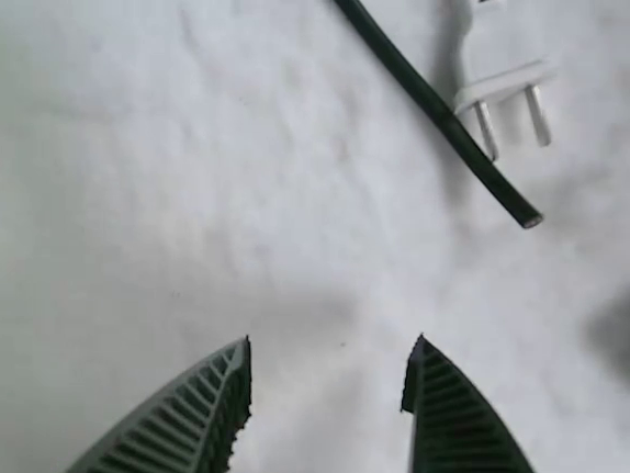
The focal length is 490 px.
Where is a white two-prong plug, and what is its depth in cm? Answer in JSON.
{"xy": [502, 59], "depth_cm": 11.8}
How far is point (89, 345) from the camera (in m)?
0.157
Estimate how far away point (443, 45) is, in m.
0.128
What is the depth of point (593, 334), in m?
0.131
